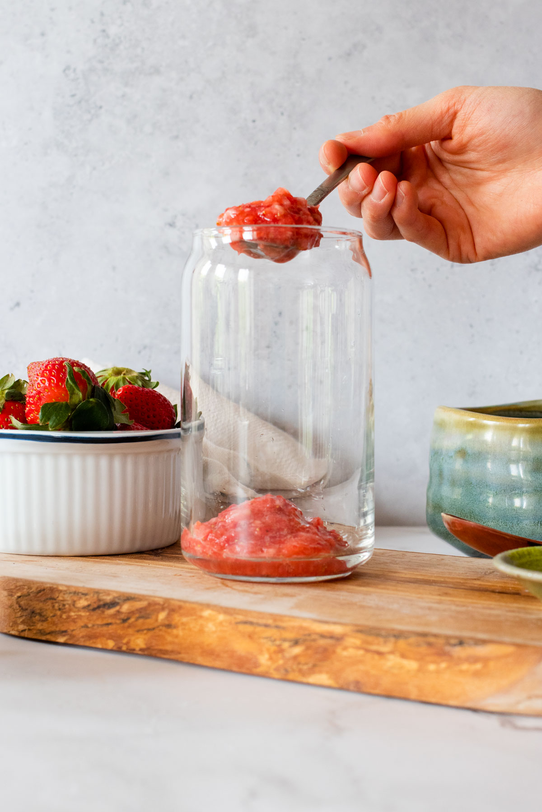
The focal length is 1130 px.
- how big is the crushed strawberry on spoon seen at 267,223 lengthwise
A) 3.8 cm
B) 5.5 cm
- A
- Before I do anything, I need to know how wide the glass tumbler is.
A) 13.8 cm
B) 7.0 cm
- B
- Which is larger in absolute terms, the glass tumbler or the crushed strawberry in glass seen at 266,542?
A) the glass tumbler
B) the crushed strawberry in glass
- A
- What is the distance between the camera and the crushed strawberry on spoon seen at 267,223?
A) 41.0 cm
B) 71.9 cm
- A
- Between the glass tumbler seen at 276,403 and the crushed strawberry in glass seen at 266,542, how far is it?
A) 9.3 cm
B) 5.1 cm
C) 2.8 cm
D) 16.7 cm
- B
